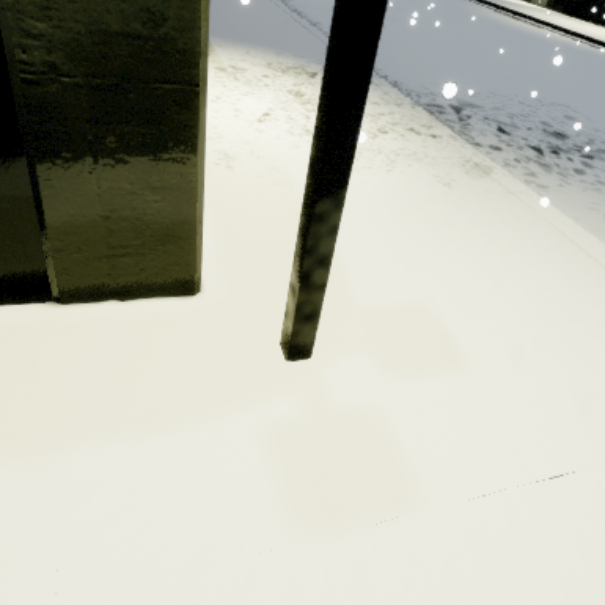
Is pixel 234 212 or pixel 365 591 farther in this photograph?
pixel 234 212

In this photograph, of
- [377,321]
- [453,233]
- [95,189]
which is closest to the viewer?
[95,189]

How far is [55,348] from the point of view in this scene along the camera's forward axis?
10.6 feet

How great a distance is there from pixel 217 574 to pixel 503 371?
7.82ft

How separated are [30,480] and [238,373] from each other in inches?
48.6

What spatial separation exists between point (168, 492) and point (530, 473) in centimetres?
206

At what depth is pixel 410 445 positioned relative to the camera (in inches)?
118

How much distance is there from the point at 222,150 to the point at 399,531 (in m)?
4.75

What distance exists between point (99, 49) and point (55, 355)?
1790mm

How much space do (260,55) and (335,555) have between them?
31.5ft

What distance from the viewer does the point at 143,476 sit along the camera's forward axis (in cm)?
265

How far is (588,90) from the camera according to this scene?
13.7m

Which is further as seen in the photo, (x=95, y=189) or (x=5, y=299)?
(x=5, y=299)

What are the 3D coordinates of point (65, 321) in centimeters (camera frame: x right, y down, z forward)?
(-157, 12, 343)

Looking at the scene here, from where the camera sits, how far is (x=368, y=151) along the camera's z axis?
6670 mm

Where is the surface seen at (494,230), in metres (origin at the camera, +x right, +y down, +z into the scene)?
(2.12, -0.80, 5.40)

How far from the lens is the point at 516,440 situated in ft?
10.3

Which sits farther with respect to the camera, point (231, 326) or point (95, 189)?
point (231, 326)

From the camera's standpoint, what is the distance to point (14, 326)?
3.33 m

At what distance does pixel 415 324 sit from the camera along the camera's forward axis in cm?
391

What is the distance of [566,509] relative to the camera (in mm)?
2816

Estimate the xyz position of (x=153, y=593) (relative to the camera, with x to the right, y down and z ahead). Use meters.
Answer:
(-0.63, 1.24, 2.23)

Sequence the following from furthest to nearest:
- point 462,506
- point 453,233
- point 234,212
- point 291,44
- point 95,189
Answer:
point 291,44 → point 453,233 → point 234,212 → point 95,189 → point 462,506
